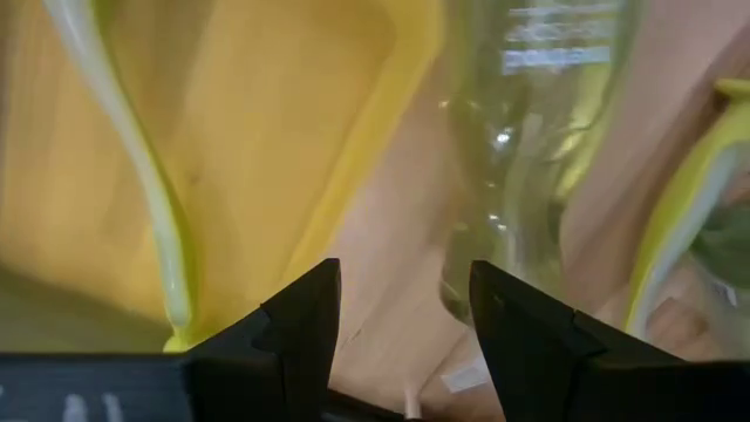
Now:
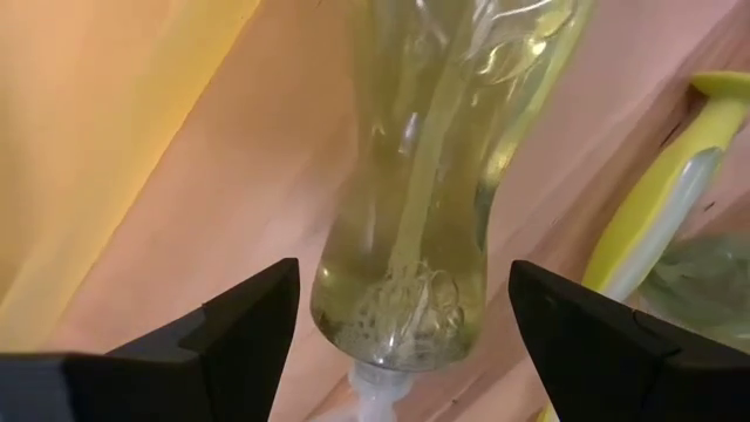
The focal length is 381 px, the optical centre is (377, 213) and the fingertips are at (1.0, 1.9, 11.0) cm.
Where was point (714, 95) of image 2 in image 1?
[734, 98]
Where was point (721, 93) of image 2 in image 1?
[740, 97]
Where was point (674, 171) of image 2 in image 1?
[704, 163]
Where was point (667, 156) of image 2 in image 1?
[699, 150]
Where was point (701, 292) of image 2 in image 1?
[742, 253]
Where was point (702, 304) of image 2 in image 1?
[743, 263]
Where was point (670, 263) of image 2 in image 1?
[716, 229]
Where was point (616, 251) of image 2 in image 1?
[662, 230]
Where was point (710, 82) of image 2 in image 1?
[733, 87]
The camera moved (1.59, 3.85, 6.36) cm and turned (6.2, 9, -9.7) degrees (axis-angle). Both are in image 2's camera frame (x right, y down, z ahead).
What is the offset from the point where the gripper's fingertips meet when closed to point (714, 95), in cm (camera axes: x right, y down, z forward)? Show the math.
Match in image 1: (734, 98)
Lens distortion: small
With the camera's turn undone = (734, 98) rotated by (-6.2, -9, 9.7) degrees = (639, 201)
Parallax in y = 201 - 95 = 106 px
Pixels from centre = 201 - 213 = -12 px
Depth = (focal length * move down - pixels from centre * move ahead) / parallax = (381 * 3.85 - (-12) * 6.36) / 106 = (1466.85 - (-76.32)) / 106 = 1543.17 / 106 = 14.6 cm
Right of the camera: about 13.1 cm
Down from the camera: about -4.6 cm
Offset = (right, down, depth) - fingertips = (13.1, -4.6, 14.6) - (1.0, 1.9, 11.0) = (12.1, -6.5, 3.6) cm
Between the fingers? no
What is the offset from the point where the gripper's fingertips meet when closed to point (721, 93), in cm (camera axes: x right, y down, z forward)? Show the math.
Match in image 1: (740, 97)
Lens distortion: small
With the camera's turn undone = (740, 97) rotated by (-6.2, -9, 9.7) degrees = (644, 201)
Parallax in y = 201 - 93 = 108 px
Pixels from centre = 201 - 213 = -12 px
Depth = (focal length * move down - pixels from centre * move ahead) / parallax = (381 * 3.85 - (-12) * 6.36) / 108 = (1466.85 - (-76.32)) / 108 = 1543.17 / 108 = 14.3 cm
Right of the camera: about 13.1 cm
Down from the camera: about -4.6 cm
Offset = (right, down, depth) - fingertips = (13.1, -4.6, 14.3) - (1.0, 1.9, 11.0) = (12.1, -6.5, 3.3) cm
Between the fingers? no
